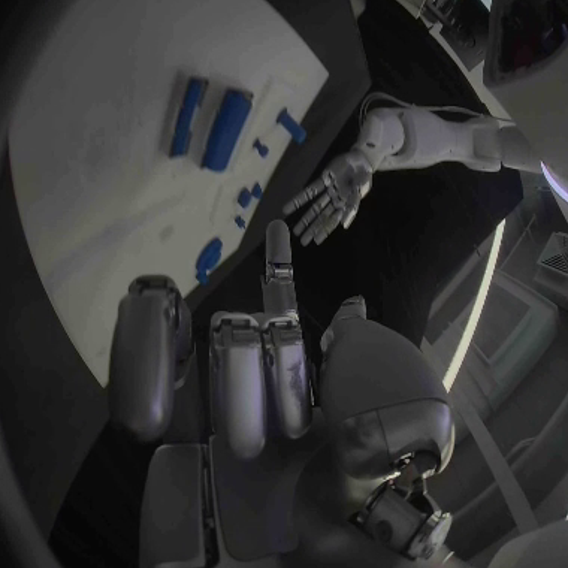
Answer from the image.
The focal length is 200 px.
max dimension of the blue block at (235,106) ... 6.7 cm
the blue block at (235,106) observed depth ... 14.0 cm
